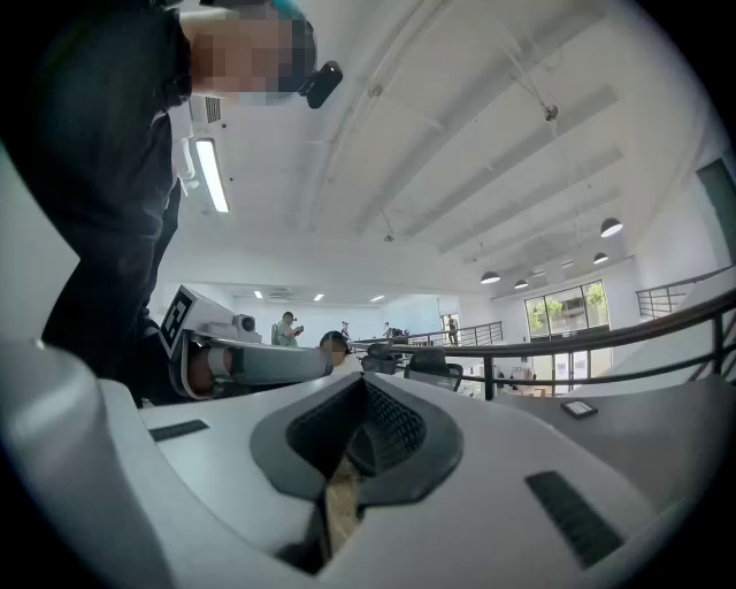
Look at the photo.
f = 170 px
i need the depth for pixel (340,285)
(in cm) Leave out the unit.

368.5

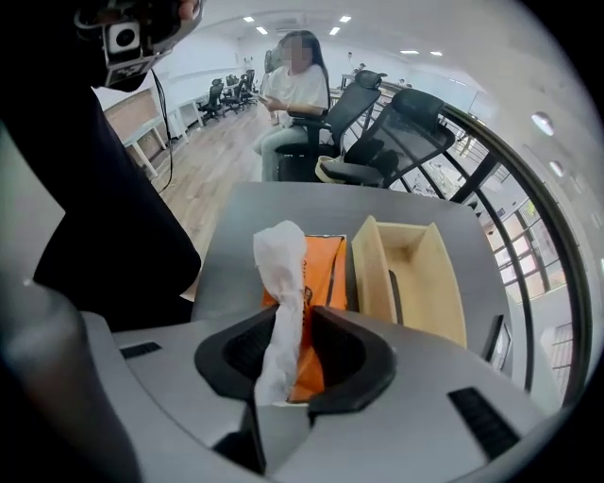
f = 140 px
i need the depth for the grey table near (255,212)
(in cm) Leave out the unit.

27.2

